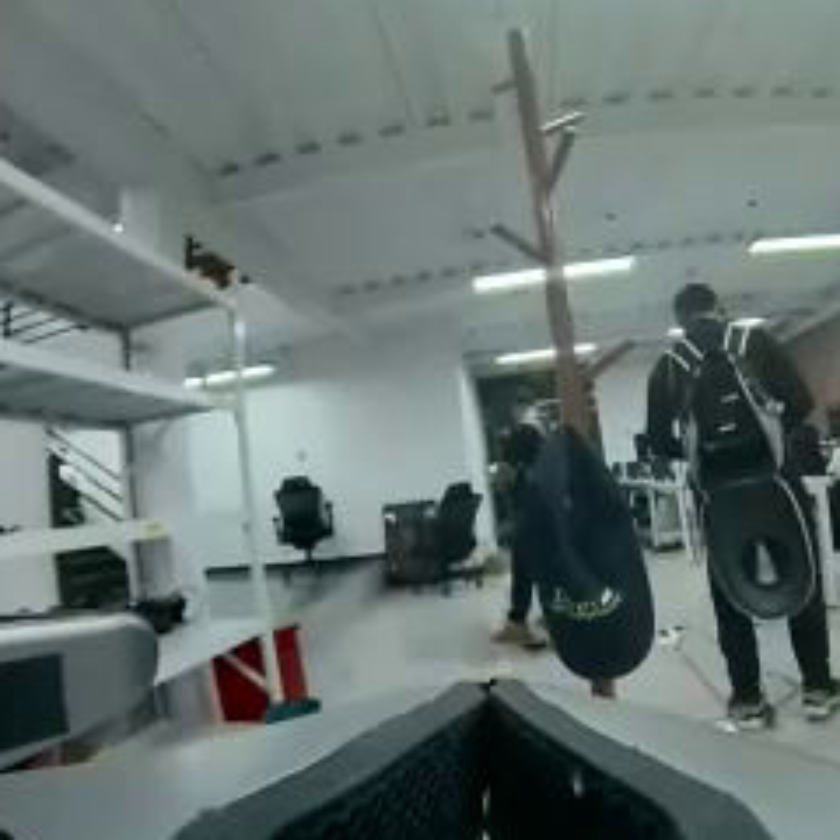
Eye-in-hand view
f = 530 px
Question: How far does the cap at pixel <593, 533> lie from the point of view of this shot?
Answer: 54.8 cm

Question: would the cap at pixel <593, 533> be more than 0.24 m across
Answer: No

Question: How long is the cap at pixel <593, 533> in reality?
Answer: 28.1 cm

